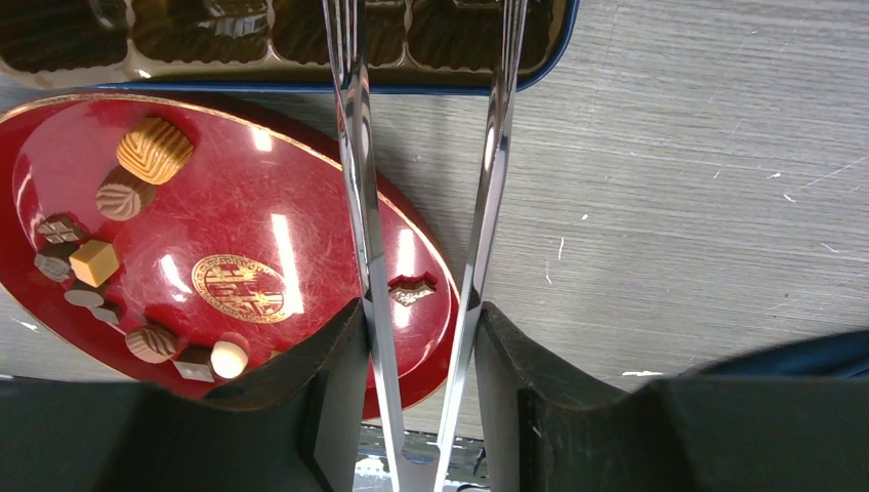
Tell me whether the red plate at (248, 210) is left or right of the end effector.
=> left
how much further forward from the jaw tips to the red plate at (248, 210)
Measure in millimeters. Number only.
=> 98
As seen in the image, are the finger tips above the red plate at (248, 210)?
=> no
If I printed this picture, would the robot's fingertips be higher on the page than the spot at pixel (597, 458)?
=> yes
